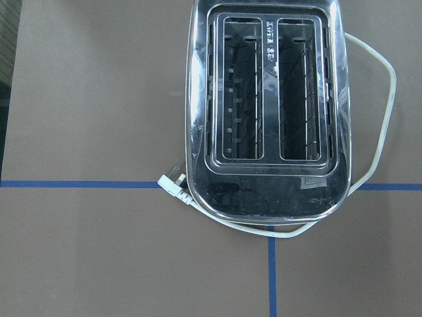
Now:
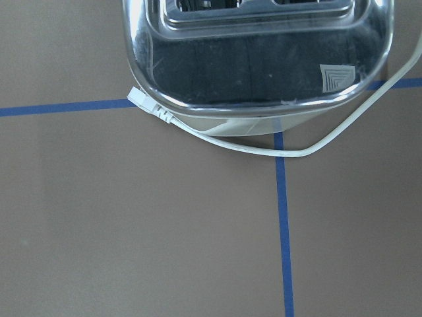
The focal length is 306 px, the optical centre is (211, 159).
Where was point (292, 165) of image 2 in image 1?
[280, 243]
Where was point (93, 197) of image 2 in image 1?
[118, 260]
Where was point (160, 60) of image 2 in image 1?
[210, 186]
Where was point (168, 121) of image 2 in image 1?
[188, 203]
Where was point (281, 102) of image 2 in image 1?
[284, 218]
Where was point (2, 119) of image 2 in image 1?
[49, 190]
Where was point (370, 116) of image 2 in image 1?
[339, 209]
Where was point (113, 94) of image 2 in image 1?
[144, 177]
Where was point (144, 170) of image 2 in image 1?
[163, 240]
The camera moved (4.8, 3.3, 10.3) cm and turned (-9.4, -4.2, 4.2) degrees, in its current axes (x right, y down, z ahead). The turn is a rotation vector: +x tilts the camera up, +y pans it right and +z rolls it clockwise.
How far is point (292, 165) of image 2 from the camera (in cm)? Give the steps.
Same point in image 1: (280, 243)
Lens distortion: small
Without the rotation = (280, 243) rotated by (9.4, 4.2, -4.2) degrees = (306, 186)
Parallax in y = 186 - 165 = 21 px
Pixels from centre = 186 - 159 = 27 px
Depth = (focal length · move down - pixels from centre · move ahead) / parallax = (306 · 3.3 - 27 · 10.3) / 21 = (1009.8 - 278.1) / 21 = 731.7 / 21 = 34.8 cm
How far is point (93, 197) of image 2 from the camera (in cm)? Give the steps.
Same point in image 1: (118, 260)
Lens distortion: small
Without the rotation = (118, 260) rotated by (9.4, 4.2, -4.2) degrees = (151, 211)
Parallax in x = 151 - 93 = 58 px
Pixels from centre = 151 - 211 = -60 px
Depth = (focal length · move right - pixels from centre · move ahead) / parallax = (306 · 4.8 - (-60) · 10.3) / 58 = (1468.8 - (-618)) / 58 = 2086.8 / 58 = 36.0 cm
